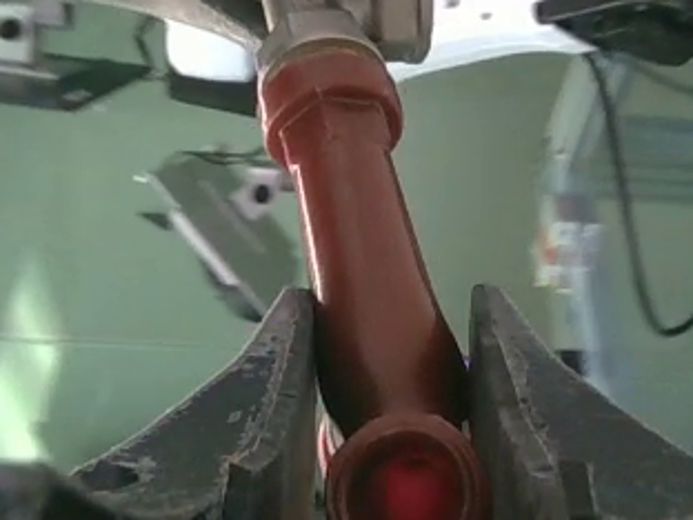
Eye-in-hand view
Find the distance between the surface at (560, 325) and the camera. Roughly 931 millimeters
Pick the nearer of the surface at (643, 430) and the surface at (578, 163). The surface at (643, 430)
Could you estimate how far the surface at (549, 492) is from the camera? Roughly 67 millimeters
Find which of the surface at (387, 143) and the surface at (156, 74) lies farther from the camera. The surface at (156, 74)
